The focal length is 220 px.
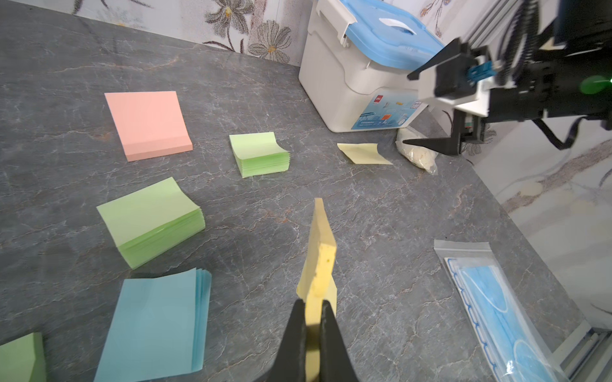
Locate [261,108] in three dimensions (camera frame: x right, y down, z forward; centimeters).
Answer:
(-8.6, -14.9, 42.1)

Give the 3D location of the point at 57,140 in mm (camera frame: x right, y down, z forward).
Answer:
(-293, -56, 263)

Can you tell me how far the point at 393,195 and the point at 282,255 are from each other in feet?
0.848

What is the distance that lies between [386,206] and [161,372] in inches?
14.38

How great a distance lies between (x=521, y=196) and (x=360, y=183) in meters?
0.528

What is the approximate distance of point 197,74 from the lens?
0.408 meters

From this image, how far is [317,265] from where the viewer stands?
3.20 inches

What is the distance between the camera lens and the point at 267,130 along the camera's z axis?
39.7 centimetres

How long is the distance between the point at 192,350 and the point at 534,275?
653 mm

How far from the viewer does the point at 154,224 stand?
0.723 ft

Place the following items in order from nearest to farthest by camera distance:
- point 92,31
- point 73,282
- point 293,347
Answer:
point 293,347, point 73,282, point 92,31

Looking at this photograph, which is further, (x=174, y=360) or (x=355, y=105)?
(x=355, y=105)

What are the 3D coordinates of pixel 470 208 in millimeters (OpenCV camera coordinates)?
(393, 39, 505)

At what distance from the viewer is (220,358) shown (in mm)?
210

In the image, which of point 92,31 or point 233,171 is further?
point 92,31

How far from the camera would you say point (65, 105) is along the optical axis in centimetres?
28.9

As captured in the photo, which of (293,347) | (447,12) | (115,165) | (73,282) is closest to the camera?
(293,347)

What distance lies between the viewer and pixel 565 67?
0.705 feet

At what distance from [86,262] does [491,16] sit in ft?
3.391

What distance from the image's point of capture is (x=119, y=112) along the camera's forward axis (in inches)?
10.66

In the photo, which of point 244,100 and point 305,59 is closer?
point 244,100

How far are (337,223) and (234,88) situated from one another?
1.035ft

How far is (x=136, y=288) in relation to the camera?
8.07 inches
